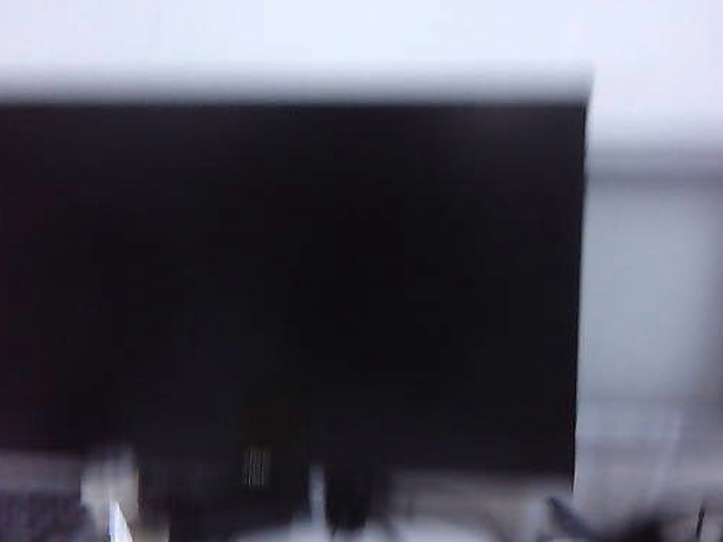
[request] Can you tell me whether the point at (355,224) or the point at (389,51) is closer to the camera?
a. the point at (389,51) b. the point at (355,224)
[reply] b. the point at (355,224)
[request] the depth at the point at (310,92)?
a. 98 cm b. 54 cm
[reply] b. 54 cm
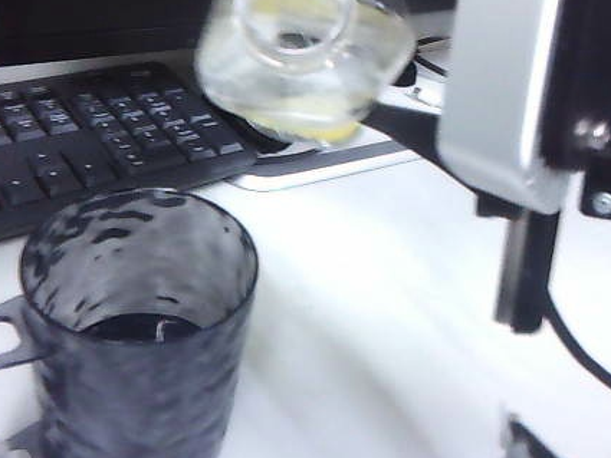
[request] Can you tell me whether the cup at (138,346) or the point at (223,180) is closer to the camera?
a. the cup at (138,346) b. the point at (223,180)
[reply] a. the cup at (138,346)
[request] the depth at the bottle at (301,38)?
a. 9 cm b. 40 cm c. 19 cm
[reply] c. 19 cm
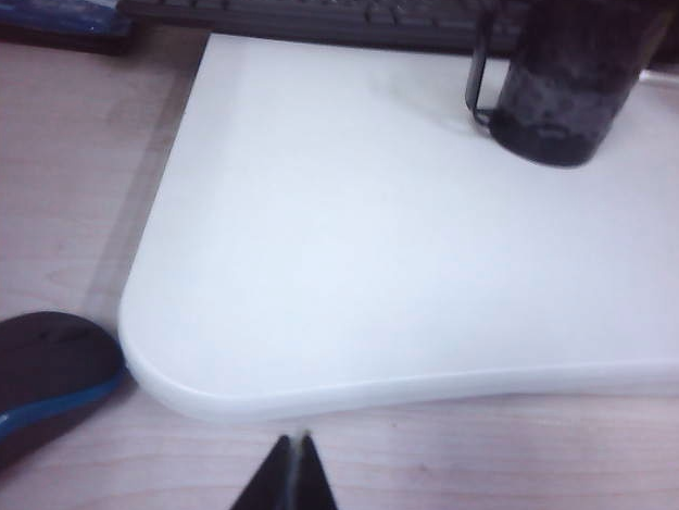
[request] Can you tell me whether the mug at (565,84) or the point at (437,126) is closer to the camera?
a. the mug at (565,84) b. the point at (437,126)
[reply] a. the mug at (565,84)
[request] the depth at the point at (588,108)?
a. 96 cm b. 43 cm c. 29 cm d. 64 cm
[reply] c. 29 cm
